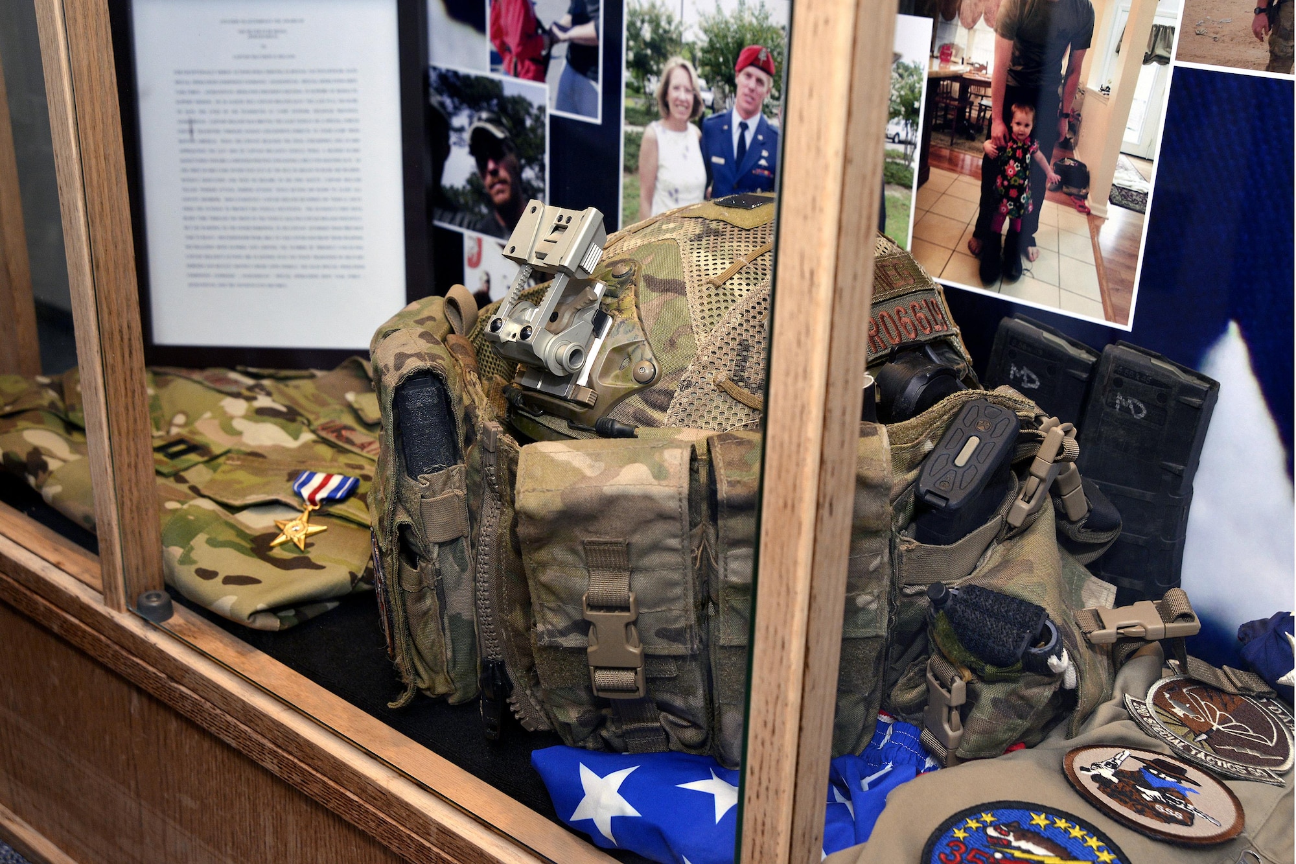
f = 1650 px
**Question:** How long do you think the tan buckle at x=1139, y=624 is?
**Answer:** approx. 2.1 in

**Question:** How long is the camouflage pouch at x=424, y=503, measured along its longest visible side?
**Answer:** approx. 9.0 in

**Question:** Width across the gold star medal at x=313, y=500, please.
**Answer:** approx. 1.4 in

**Question:** Width of the tactical vest please.
**Answer:** approx. 15.9 in

**Question:** How far apart, point to point, are the tactical vest at x=670, y=518 and the camouflage pouch at x=424, y=503?
**Answer:** approx. 7.0 in

**Question:** Find the depth of the camouflage pouch at x=424, y=503.
**Answer:** approx. 37.7 in

**Question:** Quick one: depth of the gold star medal at x=313, y=500?
**Answer:** approx. 46.5 in

